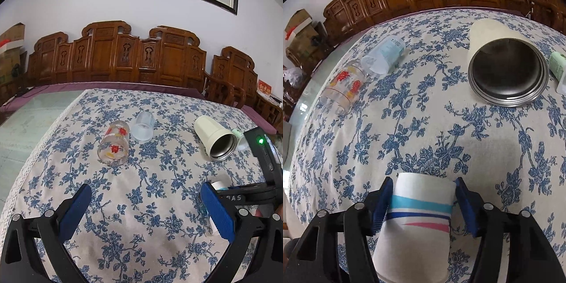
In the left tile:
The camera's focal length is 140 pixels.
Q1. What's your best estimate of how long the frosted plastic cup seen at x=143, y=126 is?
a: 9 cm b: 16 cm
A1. a: 9 cm

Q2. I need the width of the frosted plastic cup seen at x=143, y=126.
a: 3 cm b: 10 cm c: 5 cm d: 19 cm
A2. c: 5 cm

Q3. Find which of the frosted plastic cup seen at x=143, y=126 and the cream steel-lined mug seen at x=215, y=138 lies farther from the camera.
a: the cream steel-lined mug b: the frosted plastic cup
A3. b: the frosted plastic cup

